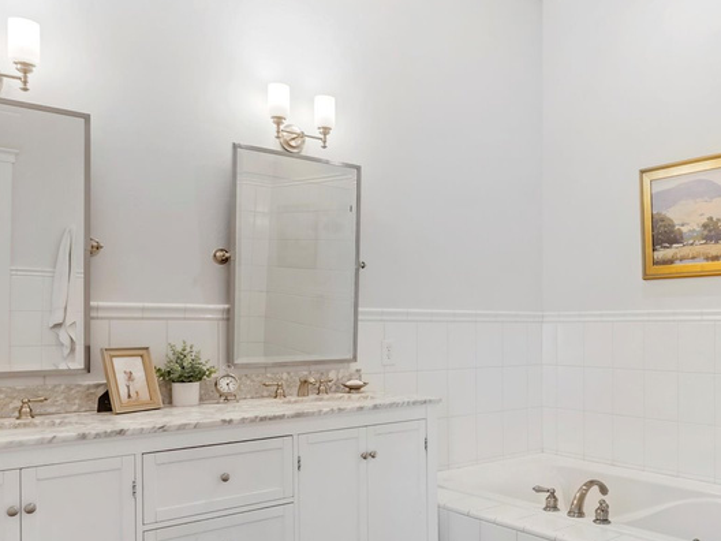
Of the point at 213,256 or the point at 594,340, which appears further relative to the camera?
the point at 594,340

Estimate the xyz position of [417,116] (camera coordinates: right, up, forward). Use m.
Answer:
(0.28, 0.69, 3.37)

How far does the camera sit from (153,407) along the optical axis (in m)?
2.45

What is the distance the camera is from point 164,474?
6.91 ft

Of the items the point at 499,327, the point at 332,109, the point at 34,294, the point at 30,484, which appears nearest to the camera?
the point at 30,484

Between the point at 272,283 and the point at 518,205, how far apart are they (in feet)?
4.86

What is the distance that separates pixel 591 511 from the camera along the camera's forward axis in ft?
10.1

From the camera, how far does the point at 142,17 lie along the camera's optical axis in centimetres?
270

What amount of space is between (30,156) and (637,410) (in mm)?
2564

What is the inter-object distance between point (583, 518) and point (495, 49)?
7.67 ft

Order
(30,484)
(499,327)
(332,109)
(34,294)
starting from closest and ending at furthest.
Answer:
(30,484) → (34,294) → (332,109) → (499,327)

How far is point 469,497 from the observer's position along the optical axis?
9.24 feet

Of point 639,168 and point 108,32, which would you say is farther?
point 639,168

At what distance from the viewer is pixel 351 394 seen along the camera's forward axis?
9.46 feet

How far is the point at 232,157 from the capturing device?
2.82m

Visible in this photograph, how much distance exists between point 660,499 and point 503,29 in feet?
7.93

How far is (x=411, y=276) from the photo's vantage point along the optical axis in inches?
129

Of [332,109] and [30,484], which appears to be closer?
[30,484]

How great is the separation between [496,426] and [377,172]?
1.35m

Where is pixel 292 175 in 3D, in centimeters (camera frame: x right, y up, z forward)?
(-24, 36, 293)

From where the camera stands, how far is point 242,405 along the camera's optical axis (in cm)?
257

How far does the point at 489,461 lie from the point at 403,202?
130 centimetres

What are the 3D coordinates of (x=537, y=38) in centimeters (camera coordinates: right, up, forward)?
(96, 123, 386)
